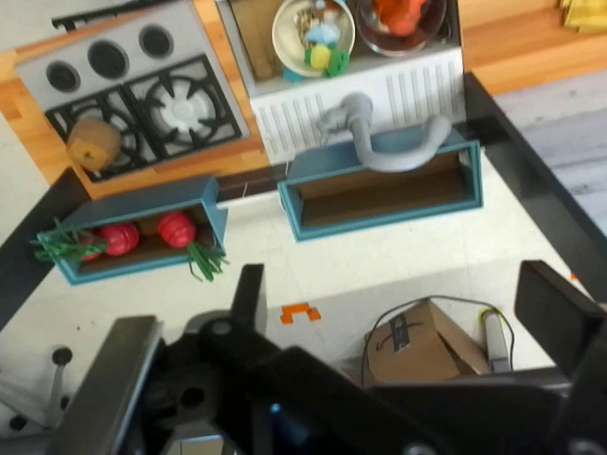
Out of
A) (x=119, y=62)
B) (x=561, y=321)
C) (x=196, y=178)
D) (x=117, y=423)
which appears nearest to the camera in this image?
(x=117, y=423)

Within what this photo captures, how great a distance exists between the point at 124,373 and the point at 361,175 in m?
0.68

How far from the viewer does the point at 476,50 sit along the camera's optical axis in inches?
25.99

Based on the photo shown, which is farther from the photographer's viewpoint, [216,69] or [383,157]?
[216,69]

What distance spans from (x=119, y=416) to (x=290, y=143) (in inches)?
27.61

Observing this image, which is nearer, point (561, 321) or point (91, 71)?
point (561, 321)

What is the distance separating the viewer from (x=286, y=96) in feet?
2.37

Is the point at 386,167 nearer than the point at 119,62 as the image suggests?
Yes

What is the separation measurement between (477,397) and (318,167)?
606 millimetres

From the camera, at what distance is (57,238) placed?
672mm

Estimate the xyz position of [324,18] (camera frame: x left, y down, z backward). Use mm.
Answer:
(-31, -316, -698)

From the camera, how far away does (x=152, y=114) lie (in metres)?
0.74

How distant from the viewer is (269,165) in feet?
2.59

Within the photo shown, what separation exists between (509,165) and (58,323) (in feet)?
5.96

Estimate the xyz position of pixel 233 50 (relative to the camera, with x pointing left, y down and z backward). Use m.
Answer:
(0.103, -0.263, -0.690)

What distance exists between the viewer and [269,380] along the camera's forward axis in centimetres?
8.9

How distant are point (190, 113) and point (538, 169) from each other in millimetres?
509

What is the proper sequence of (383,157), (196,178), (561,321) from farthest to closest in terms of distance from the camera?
(196,178) → (383,157) → (561,321)

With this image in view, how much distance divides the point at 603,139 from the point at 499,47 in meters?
0.20

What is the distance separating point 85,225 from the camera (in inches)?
27.75

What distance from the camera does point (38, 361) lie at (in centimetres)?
198.6

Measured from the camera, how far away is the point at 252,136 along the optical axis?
29.98 inches

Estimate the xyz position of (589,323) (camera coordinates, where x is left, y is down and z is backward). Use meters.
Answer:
(-0.075, 0.025, -0.119)
